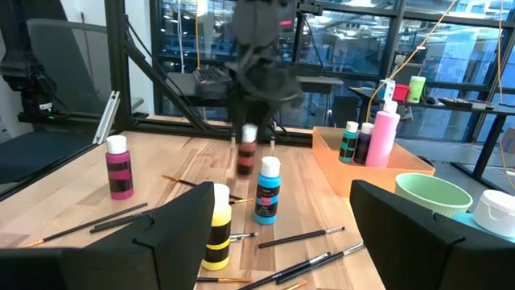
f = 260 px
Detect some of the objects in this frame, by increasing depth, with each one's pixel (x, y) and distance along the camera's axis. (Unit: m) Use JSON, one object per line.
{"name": "white plastic container", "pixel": [494, 212], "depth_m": 0.179}
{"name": "yellow paint bottle", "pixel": [216, 258], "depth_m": 0.296}
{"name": "light green bowl", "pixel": [442, 196], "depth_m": 0.334}
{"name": "blue paint bottle", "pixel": [269, 182], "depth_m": 0.364}
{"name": "magenta paint bottle", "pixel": [118, 161], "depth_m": 0.396}
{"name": "pink bottle", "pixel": [386, 121], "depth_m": 0.582}
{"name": "purple paint bottle", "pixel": [364, 141], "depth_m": 0.643}
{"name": "teal paint bottle", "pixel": [348, 145], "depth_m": 0.653}
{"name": "orange box", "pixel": [327, 141], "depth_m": 0.721}
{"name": "black office chair", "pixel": [344, 109], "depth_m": 3.228}

